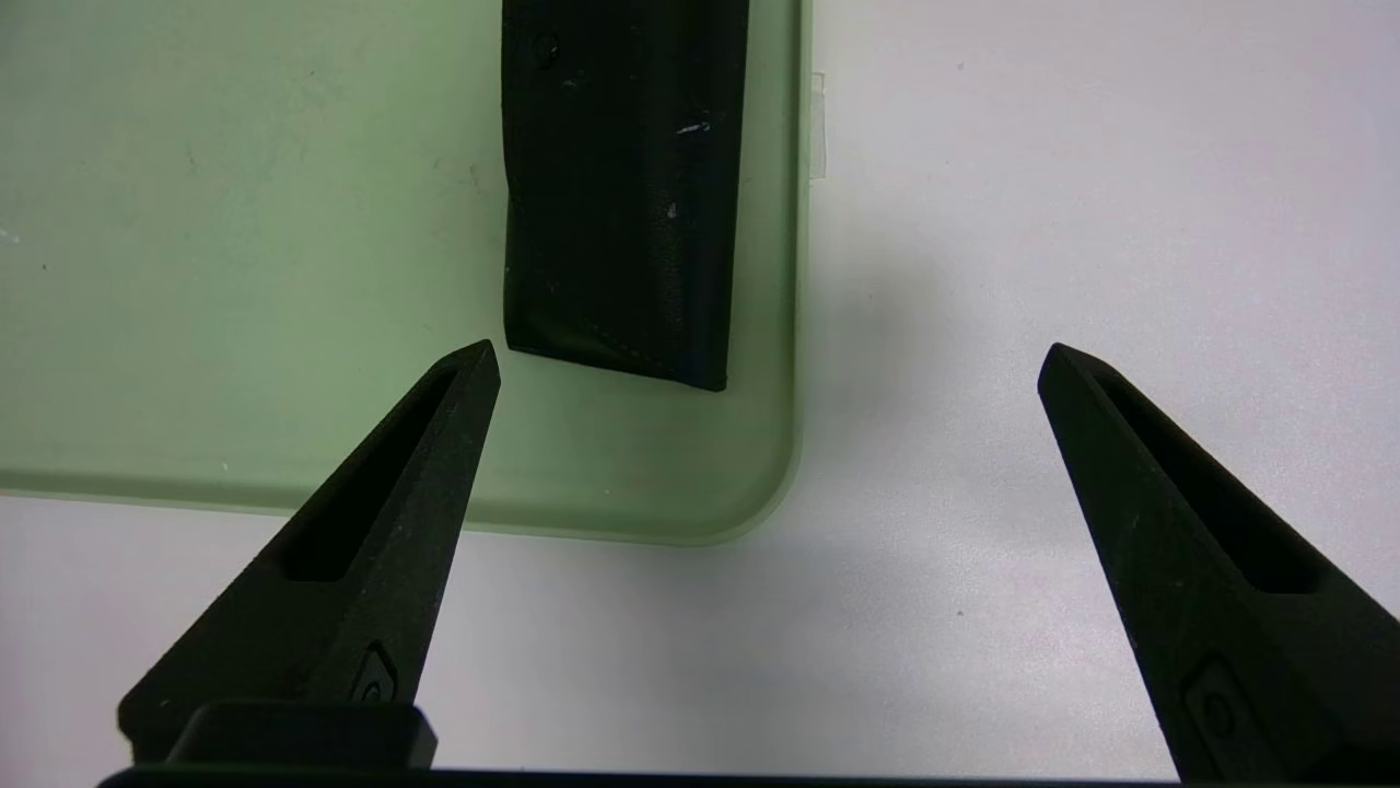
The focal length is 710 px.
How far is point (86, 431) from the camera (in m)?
0.272
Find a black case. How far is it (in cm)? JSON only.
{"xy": [619, 67], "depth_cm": 17.9}
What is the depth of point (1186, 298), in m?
0.192
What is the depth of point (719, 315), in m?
0.191
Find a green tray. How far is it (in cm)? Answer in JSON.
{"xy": [255, 176], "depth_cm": 24.7}
